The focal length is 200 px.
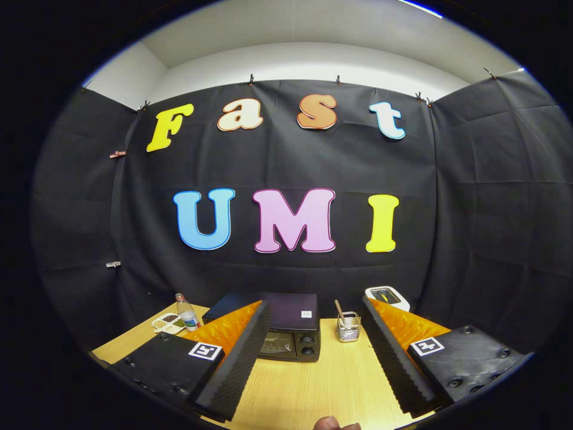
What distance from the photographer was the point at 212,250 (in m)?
0.864

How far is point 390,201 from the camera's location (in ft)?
2.655

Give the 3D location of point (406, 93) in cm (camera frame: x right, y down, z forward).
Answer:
(67.7, -86.8, 78.8)

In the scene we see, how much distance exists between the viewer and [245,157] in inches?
33.42

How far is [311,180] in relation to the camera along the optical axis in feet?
2.723

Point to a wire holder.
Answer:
[348,326]

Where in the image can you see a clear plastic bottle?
[186, 312]

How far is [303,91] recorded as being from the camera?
0.821 meters

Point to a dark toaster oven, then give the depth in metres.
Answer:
[290,335], 0.413 metres

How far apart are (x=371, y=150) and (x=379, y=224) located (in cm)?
40.0

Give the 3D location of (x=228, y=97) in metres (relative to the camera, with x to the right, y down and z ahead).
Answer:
(-0.343, -0.732, 0.849)

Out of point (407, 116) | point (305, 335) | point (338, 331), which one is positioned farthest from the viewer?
point (407, 116)

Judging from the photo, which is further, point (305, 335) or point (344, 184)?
point (344, 184)

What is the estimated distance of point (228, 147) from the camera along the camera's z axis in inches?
33.60

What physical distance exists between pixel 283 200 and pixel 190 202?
0.457m

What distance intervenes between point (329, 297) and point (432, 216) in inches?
27.77

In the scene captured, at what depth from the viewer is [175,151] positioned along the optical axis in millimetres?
869

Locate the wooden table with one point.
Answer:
[310, 387]

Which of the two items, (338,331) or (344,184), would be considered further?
(344,184)

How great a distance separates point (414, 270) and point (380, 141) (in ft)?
2.527

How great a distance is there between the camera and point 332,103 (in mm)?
814
